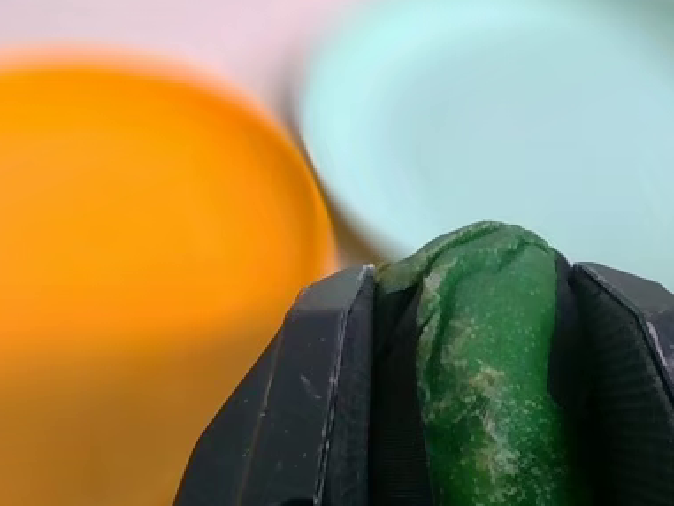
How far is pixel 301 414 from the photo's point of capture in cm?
6.5

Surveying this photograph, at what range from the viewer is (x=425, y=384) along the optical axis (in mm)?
76

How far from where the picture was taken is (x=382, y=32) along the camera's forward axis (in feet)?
0.960

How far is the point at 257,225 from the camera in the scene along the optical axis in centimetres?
22.5

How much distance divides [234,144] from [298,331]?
183 mm

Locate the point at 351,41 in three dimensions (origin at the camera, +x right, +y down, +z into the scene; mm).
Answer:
(6, -87, 285)

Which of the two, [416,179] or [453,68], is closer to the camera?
[416,179]

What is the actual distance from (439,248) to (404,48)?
0.217 m

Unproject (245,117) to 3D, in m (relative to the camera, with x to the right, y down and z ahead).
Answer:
(-0.032, -0.048, 0.252)

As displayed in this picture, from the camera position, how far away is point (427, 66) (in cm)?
28.6

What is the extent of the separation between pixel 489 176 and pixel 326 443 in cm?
19.2

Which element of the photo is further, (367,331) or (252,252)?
(252,252)

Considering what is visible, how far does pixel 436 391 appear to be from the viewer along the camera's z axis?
0.074 m

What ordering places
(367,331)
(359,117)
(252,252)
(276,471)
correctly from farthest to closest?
(359,117)
(252,252)
(367,331)
(276,471)

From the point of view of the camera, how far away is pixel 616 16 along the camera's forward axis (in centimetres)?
29.9

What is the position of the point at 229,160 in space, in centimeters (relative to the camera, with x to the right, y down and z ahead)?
(-3.7, -3.2, 24.6)

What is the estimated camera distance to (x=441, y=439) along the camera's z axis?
7.2 cm

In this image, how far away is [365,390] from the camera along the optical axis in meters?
0.079

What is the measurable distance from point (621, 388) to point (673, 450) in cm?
1.2

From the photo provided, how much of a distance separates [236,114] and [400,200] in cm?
7.1

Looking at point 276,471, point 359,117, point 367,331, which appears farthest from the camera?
point 359,117

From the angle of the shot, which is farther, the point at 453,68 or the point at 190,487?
the point at 453,68
